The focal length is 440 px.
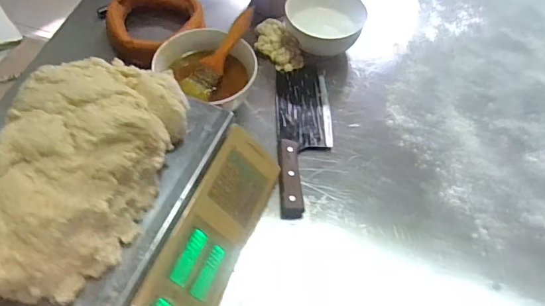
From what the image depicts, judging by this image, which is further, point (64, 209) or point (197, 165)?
point (197, 165)

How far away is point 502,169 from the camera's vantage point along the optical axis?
26.34 inches

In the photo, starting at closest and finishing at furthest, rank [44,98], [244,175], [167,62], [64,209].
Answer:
1. [64,209]
2. [44,98]
3. [244,175]
4. [167,62]

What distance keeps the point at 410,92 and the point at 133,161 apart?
20.11 inches

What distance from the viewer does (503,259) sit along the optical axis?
23.33 inches

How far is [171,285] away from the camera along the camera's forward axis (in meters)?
0.477

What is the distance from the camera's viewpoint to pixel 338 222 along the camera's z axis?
1.973 ft

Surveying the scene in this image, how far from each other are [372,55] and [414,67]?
77mm

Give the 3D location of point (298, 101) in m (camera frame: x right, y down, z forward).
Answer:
(0.042, -0.085, 0.718)

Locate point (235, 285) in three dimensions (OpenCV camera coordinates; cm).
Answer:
(-4.6, 16.4, 54.1)

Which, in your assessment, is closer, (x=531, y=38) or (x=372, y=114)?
(x=372, y=114)

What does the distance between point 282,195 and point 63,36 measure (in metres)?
0.486

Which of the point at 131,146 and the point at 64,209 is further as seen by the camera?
the point at 131,146

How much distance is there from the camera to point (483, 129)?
0.710 meters

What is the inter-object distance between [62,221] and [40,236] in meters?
0.021

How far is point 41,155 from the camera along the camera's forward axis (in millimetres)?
396

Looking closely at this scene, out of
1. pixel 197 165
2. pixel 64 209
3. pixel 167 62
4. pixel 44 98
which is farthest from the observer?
pixel 167 62

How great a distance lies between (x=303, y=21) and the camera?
742 millimetres

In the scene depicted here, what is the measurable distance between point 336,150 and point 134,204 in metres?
0.329

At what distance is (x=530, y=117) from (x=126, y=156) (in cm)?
65.6

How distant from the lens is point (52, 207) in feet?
1.252

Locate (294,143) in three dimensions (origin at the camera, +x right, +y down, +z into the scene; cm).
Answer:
(3.2, -1.4, 65.2)

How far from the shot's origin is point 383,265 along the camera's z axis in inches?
22.36
